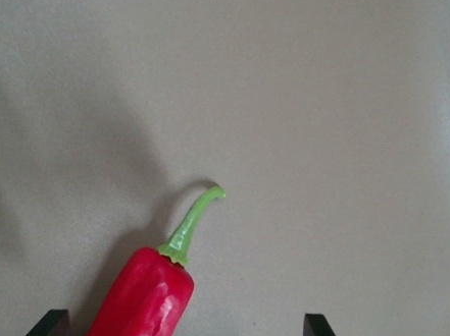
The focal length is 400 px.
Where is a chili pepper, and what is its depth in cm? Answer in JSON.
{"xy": [133, 335], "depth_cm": 18.0}
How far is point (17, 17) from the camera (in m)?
0.17
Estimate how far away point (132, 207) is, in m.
0.21
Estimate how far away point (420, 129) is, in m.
0.28
